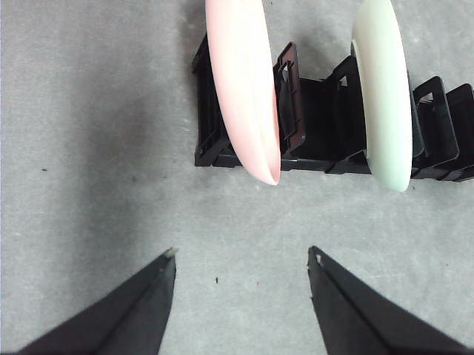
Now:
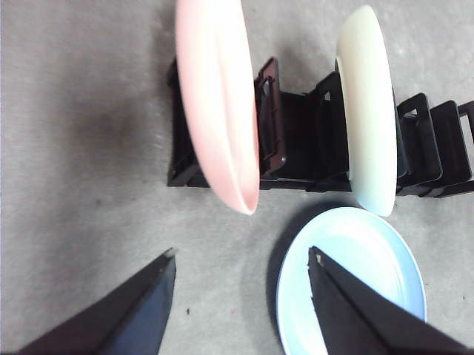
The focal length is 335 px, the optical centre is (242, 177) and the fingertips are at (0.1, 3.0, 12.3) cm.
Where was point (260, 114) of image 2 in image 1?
[279, 98]
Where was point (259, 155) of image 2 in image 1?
[279, 137]
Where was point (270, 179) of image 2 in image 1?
[290, 159]
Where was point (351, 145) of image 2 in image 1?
[368, 122]
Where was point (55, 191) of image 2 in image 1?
[96, 168]
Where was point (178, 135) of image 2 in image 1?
[203, 119]
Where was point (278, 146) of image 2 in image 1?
[298, 125]
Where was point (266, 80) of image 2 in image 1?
[286, 65]
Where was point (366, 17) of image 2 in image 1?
[380, 1]
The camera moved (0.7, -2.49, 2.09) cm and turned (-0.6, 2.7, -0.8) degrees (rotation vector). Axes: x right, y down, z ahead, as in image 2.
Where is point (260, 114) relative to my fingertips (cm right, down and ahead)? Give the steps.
Same point in image 1: (279, 98)
Lens distortion: small
With the camera's turn undone = (279, 98) rotated by (0.6, -2.7, 0.8) degrees = (264, 95)
Disparity in y = 95 - 114 = -19 px
Pixels from centre = 95 - 177 = -82 px
Depth = (focal length · move down - pixels from centre · move ahead) / disparity = (335 · (-2.49) - (-82) · 2.09) / (-19) = (-834.15 - (-171.38)) / (-19) = -662.77 / (-19) = 34.9 cm
Right of the camera = (x - centre x) · depth / focal length = (260 - 242) · 34.9 / 335 = 1.9 cm
Down from the camera = (y - centre y) · depth / focal length = (114 - 177) · 34.9 / 335 = -6.6 cm
From the fingertips = (right, down, depth) - fingertips = (1.9, -6.6, 34.9) - (0.1, 3.0, 12.3) = (1.8, -9.6, 22.6) cm
Would closing now pinch that exact spot? no
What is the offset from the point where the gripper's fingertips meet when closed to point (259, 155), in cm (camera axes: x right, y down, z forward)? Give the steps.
Same point in image 1: (279, 137)
Lens distortion: small
With the camera's turn undone = (279, 137) rotated by (0.6, -2.7, 0.8) degrees = (264, 134)
Disparity in y = 134 - 155 = -21 px
Pixels from centre = 134 - 177 = -43 px
Depth = (focal length · move down - pixels from centre · move ahead) / disparity = (335 · (-2.49) - (-43) · 2.09) / (-21) = (-834.15 - (-89.87)) / (-21) = -744.28 / (-21) = 35.4 cm
Right of the camera = (x - centre x) · depth / focal length = (259 - 242) · 35.4 / 335 = 1.8 cm
Down from the camera = (y - centre y) · depth / focal length = (155 - 177) · 35.4 / 335 = -2.3 cm
From the fingertips = (right, down, depth) - fingertips = (1.8, -2.3, 35.4) - (0.1, 3.0, 12.3) = (1.7, -5.3, 23.1) cm
Would closing now pinch that exact spot? no
